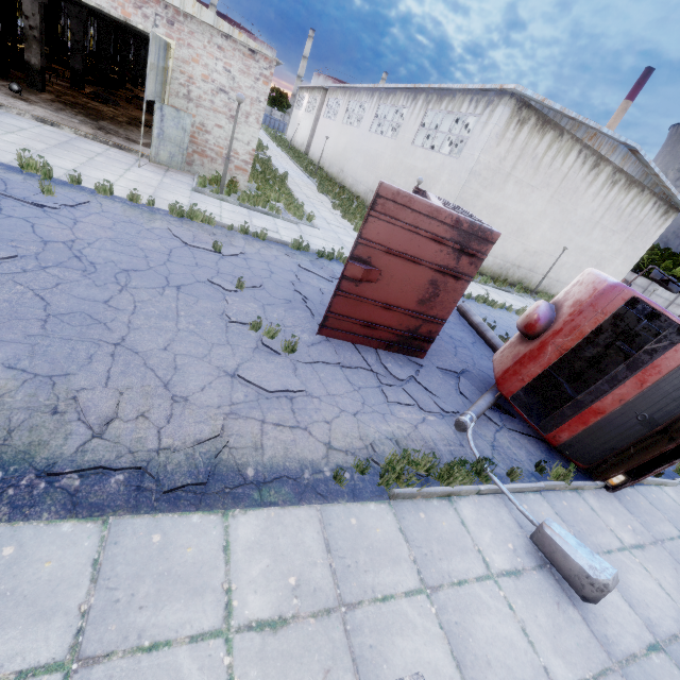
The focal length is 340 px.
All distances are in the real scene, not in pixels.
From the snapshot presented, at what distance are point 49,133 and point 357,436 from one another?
14.6 metres

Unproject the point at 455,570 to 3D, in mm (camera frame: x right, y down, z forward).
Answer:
(1307, 2607, 3854)

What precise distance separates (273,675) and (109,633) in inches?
48.3

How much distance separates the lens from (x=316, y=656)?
2.75m

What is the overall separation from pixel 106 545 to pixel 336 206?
64.3ft

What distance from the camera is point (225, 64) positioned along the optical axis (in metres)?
12.8

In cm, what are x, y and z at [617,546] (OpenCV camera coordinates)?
(427, 317, 522)

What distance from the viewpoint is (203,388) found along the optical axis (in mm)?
4668

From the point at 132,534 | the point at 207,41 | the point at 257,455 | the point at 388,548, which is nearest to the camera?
the point at 132,534

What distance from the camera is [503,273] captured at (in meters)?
21.0

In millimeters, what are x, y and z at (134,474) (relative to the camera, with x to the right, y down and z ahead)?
(-2046, 1337, 3383)

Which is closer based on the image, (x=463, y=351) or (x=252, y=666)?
(x=252, y=666)

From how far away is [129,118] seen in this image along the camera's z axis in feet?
61.8

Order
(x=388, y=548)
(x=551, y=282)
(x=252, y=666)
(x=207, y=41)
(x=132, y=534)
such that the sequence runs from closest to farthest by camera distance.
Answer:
(x=252, y=666), (x=132, y=534), (x=388, y=548), (x=207, y=41), (x=551, y=282)

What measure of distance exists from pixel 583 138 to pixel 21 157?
22.7 meters

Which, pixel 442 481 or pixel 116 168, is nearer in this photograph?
pixel 442 481

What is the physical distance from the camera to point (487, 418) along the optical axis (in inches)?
273

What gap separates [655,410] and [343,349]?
535 centimetres

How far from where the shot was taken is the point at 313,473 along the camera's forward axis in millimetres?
4207

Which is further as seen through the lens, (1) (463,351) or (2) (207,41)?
(2) (207,41)

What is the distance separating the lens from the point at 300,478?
4.07 metres

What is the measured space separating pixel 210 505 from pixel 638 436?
6813mm

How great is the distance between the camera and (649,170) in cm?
1925
